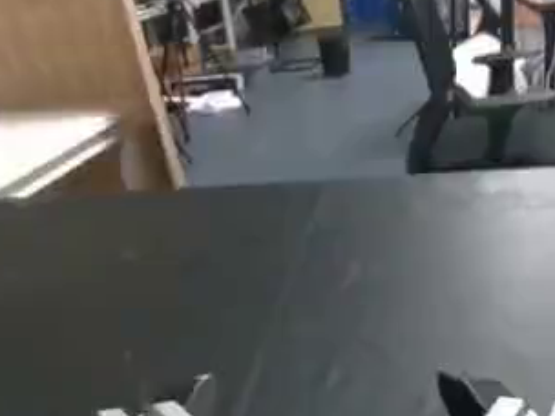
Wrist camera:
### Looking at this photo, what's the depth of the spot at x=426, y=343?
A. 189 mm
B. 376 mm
B.

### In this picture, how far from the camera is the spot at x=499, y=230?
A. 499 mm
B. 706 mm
A.

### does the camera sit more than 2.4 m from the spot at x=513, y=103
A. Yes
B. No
B.

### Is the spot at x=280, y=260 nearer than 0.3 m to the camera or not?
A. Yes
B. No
B.

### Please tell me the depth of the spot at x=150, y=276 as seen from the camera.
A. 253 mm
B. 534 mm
B.

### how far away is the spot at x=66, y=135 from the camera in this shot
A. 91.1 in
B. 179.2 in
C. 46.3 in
C.

